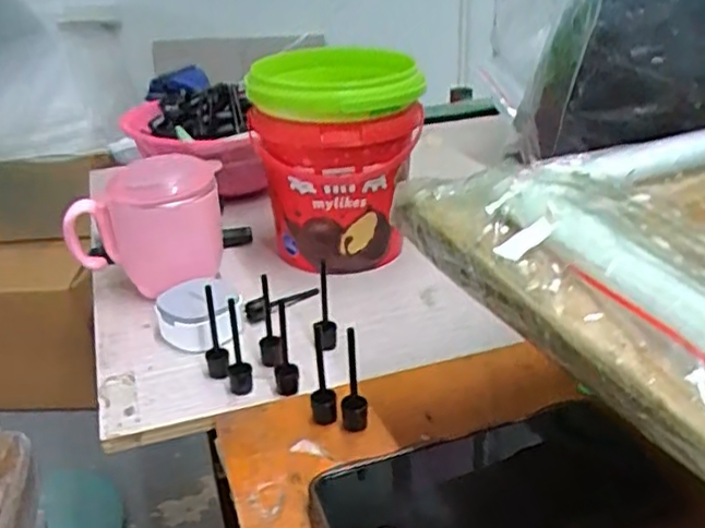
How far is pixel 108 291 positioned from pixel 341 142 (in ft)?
0.704

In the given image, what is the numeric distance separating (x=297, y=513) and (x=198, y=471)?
111.3cm

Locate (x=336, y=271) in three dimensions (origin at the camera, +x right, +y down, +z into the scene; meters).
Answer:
(-0.012, 0.006, 0.564)

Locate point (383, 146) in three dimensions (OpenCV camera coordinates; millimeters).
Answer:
(23, -86, 525)

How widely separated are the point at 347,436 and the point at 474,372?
9.6 centimetres

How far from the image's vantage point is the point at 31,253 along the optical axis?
159.3cm

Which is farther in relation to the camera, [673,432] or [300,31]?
[300,31]

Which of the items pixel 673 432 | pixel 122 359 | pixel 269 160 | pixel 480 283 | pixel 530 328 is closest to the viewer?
pixel 673 432

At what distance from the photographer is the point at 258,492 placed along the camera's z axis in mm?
364

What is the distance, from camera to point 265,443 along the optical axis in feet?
1.302

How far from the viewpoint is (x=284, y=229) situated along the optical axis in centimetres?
57.5

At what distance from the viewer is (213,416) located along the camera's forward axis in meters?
0.424

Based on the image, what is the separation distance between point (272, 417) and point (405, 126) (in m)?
0.239

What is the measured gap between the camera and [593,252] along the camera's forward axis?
0.264 metres

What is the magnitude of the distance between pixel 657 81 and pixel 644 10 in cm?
4.3

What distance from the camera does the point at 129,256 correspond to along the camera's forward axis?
1.907 ft

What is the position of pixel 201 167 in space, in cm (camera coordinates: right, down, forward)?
(-11.1, -7.1, 52.7)

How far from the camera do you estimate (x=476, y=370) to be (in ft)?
1.469

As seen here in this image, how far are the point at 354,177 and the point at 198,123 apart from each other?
0.244 meters

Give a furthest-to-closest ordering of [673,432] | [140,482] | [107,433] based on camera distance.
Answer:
1. [140,482]
2. [107,433]
3. [673,432]

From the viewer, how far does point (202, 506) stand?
4.282 feet

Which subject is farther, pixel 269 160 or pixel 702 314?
pixel 269 160

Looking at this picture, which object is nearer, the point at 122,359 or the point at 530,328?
the point at 530,328
